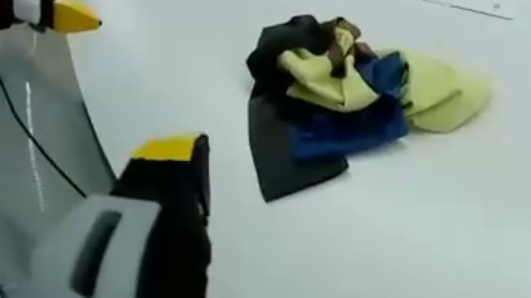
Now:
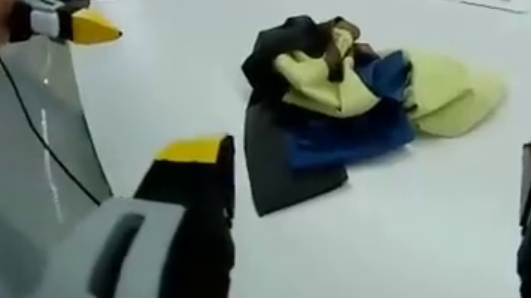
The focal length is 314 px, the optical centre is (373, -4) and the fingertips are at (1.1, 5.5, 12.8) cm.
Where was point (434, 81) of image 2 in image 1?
[428, 81]
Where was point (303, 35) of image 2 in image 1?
[307, 33]
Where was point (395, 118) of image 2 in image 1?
[392, 113]
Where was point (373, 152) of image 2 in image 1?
[370, 144]
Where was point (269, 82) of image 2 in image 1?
[272, 77]
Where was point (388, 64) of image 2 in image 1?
[387, 64]
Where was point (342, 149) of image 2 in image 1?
[342, 141]
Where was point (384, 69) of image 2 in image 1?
[382, 68]
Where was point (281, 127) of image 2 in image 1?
[284, 120]
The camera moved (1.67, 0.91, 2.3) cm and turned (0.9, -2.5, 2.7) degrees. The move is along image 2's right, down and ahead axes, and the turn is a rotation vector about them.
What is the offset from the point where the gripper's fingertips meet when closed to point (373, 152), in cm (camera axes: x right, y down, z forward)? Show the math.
Match in image 1: (370, 144)
Lens distortion: large, but it has little effect on this depth
Corrected for the turn = (370, 144) rotated by (-0.9, 2.5, -2.7) degrees = (391, 150)
Parallax in x = 391 - 373 = 18 px
Pixels from centre = 391 - 373 = 18 px
Depth = (focal length * move right - pixels from centre * move ahead) / parallax = (314 * 1.67 - 18 * 2.3) / 18 = (524.38 - 41.4) / 18 = 482.98 / 18 = 26.8 cm
Right of the camera ~ 0.0 cm
Down from the camera ~ 14.6 cm
From the fingertips = (right, down, depth) - fingertips = (0.0, 14.6, 26.8) - (1.1, 5.5, 12.8) = (-1.1, 9.1, 14.0) cm
Would the fingertips close on that exact spot? no
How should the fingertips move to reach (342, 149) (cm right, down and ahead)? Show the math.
Match in image 1: (342, 141)
Lens distortion: large, but it has little effect on this depth
Corrected for the turn = (342, 141) rotated by (-0.9, 2.5, -2.7) degrees = (363, 148)
Parallax in x = 363 - 342 = 21 px
Pixels from centre = 363 - 373 = -10 px
Depth = (focal length * move right - pixels from centre * move ahead) / parallax = (314 * 1.67 - (-10) * 2.3) / 21 = (524.38 - (-23)) / 21 = 547.38 / 21 = 26.1 cm
Right of the camera ~ -2.8 cm
Down from the camera ~ 14.0 cm
From the fingertips = (right, down, depth) - fingertips = (-2.8, 14.0, 26.1) - (1.1, 5.5, 12.8) = (-3.9, 8.5, 13.3) cm
Would the fingertips close on that exact spot? no
